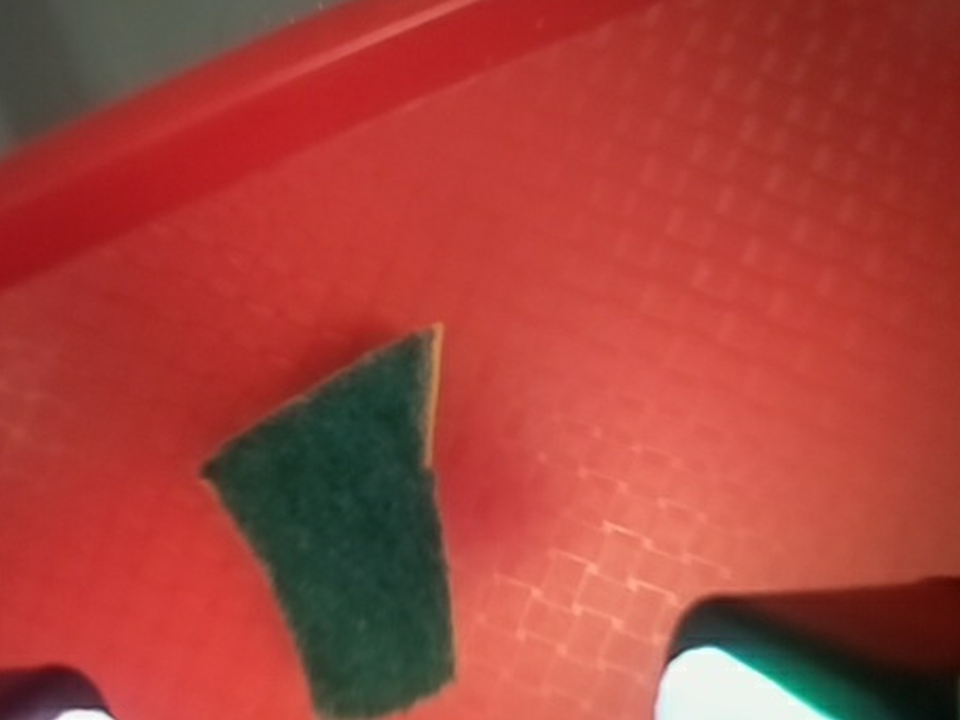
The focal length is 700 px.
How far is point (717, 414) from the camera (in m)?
0.136
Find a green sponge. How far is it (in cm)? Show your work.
Pixel: (327, 486)
Edges: (315, 389), (451, 676)
Size in pixels = √((451 − 315)² + (676 − 389)²) = 318 px
Real size ≈ 4.9 cm
Depth = focal length × real size / size in pixels = 700 × 4.9 / 318 = 10.8 cm
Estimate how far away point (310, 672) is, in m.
0.107
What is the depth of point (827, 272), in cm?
13.7
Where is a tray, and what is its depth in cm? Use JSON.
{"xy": [736, 185], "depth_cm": 13.7}
